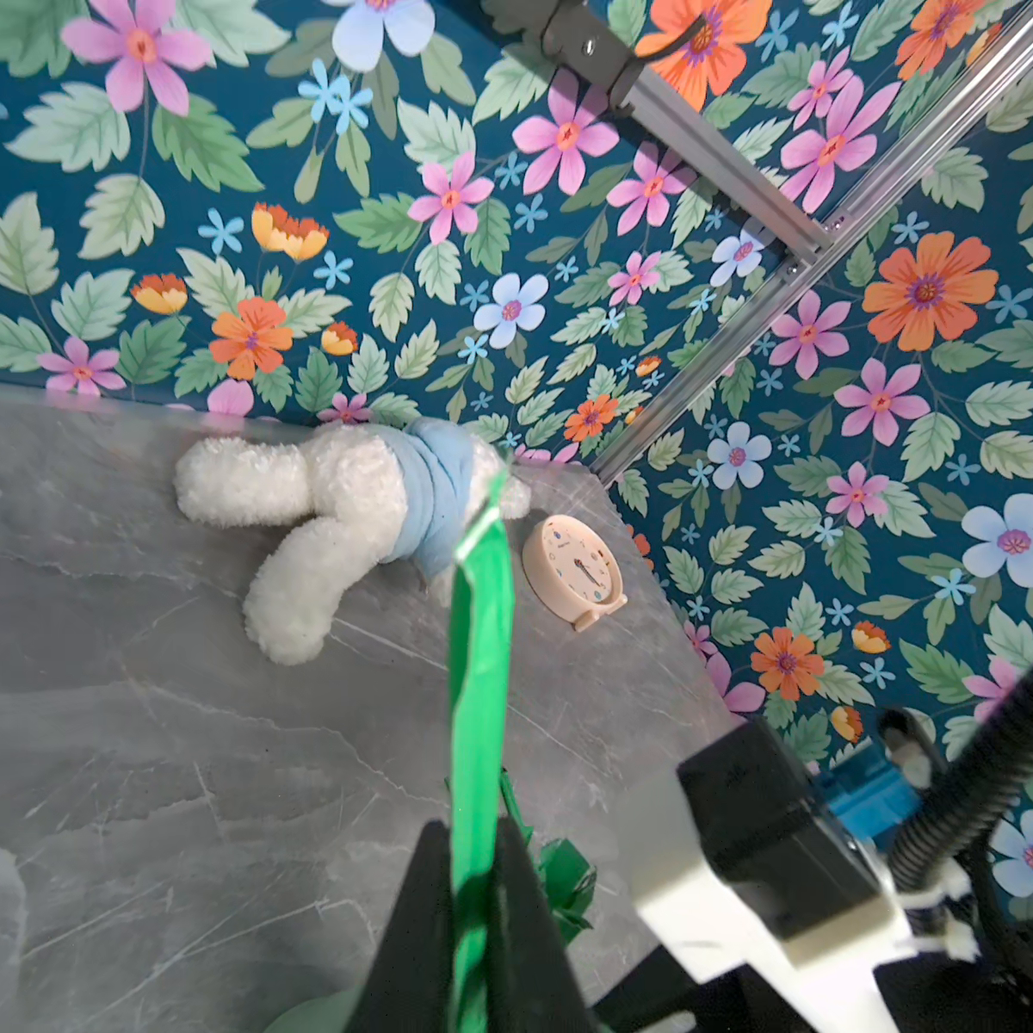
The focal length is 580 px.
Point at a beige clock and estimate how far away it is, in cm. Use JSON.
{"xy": [572, 568], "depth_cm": 67.5}
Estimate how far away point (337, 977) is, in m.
0.347
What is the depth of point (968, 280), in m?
0.622
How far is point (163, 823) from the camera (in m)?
0.343
